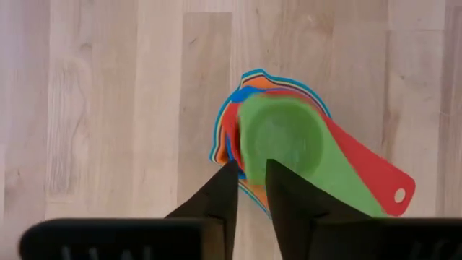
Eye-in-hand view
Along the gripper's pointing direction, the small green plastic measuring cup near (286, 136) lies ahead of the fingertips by 3.4 centimeters.
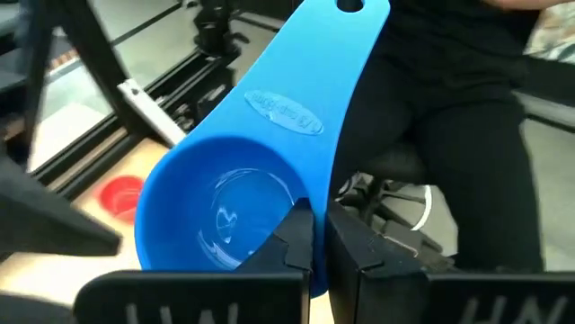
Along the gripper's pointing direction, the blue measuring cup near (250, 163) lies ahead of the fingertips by 1.9 centimeters.
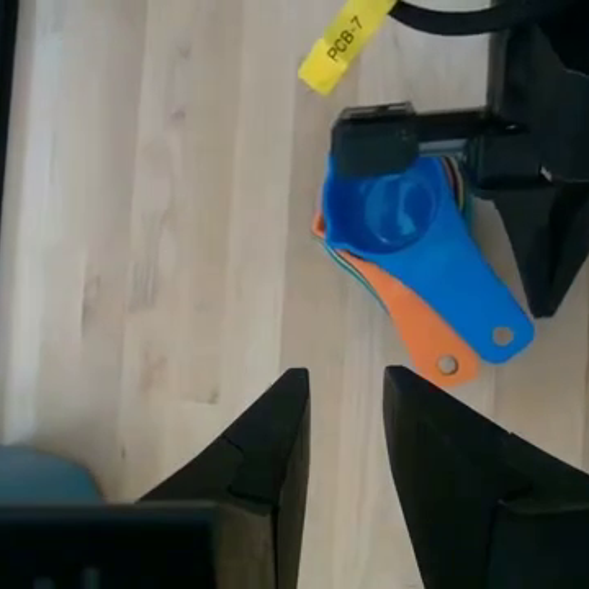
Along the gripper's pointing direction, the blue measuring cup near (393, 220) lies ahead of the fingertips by 18.8 centimeters.
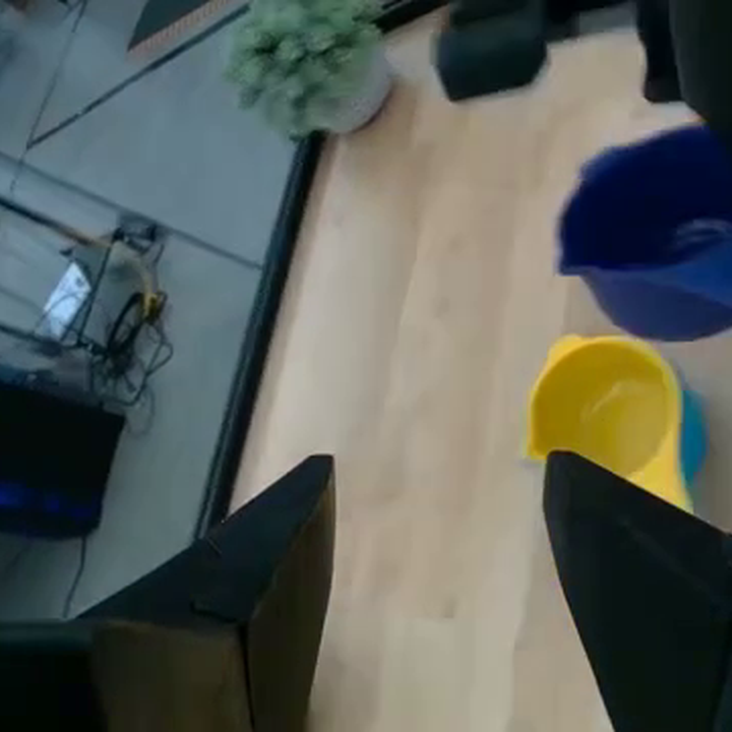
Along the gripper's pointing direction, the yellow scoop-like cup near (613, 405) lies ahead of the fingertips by 23.8 centimeters.
